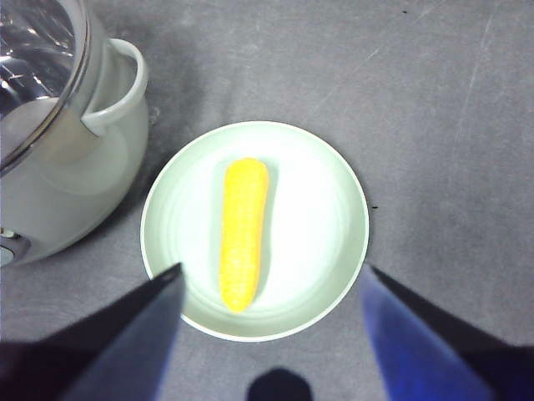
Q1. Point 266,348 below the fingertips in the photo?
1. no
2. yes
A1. 2

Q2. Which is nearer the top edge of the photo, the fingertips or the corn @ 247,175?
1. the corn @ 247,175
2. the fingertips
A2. 1

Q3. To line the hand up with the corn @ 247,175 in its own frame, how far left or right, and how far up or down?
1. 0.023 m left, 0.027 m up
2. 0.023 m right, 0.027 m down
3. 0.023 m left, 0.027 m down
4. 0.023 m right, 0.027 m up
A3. 3

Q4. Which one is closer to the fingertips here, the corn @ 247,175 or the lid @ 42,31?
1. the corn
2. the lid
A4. 1

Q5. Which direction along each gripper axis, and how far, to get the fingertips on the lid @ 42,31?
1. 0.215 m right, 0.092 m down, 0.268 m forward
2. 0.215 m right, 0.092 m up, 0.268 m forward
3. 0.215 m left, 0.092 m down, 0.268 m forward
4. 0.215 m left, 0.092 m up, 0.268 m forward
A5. 4

